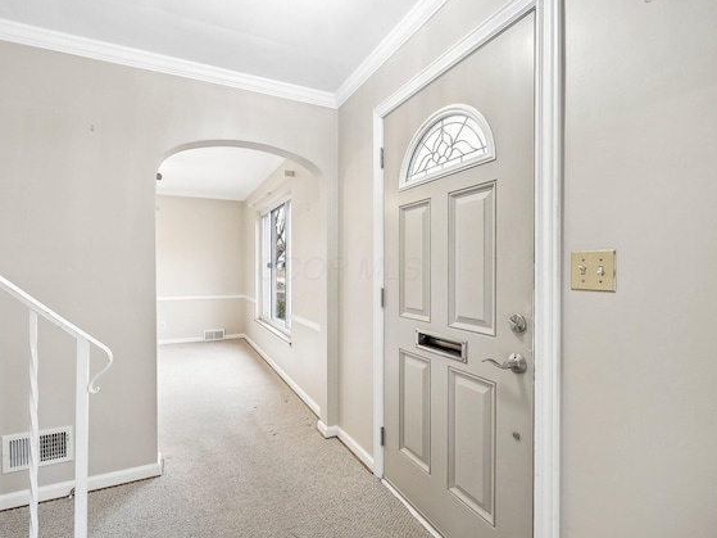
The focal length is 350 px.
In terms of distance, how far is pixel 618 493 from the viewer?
1034 millimetres

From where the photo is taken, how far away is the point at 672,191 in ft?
3.04

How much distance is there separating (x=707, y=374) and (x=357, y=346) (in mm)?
1735

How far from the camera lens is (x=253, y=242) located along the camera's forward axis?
5.66m

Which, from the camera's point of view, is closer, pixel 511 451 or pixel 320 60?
pixel 511 451

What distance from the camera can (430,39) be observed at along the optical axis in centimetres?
171

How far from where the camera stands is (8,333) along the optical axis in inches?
69.0

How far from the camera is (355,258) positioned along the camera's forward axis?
2374 millimetres

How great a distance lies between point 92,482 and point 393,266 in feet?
6.82

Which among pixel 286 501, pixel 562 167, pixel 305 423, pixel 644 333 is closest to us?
pixel 644 333

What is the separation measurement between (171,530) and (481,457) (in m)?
1.50

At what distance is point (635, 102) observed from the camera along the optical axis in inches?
39.1

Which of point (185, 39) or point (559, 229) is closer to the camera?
point (559, 229)

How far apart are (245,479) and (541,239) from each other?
6.76 feet

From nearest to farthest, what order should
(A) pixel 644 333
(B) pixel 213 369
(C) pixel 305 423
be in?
(A) pixel 644 333, (C) pixel 305 423, (B) pixel 213 369

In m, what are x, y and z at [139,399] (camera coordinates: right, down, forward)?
(-1.32, 0.78, 2.05)

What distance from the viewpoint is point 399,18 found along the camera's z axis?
182 centimetres

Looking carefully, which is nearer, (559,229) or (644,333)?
(644,333)

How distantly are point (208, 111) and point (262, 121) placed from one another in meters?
0.35

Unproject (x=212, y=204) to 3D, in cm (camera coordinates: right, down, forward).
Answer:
(-255, -111, 599)

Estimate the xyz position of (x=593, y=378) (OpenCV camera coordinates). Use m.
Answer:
(0.69, 0.32, 1.09)

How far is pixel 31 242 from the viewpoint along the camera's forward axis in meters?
1.80

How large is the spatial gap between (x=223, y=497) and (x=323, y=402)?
94cm
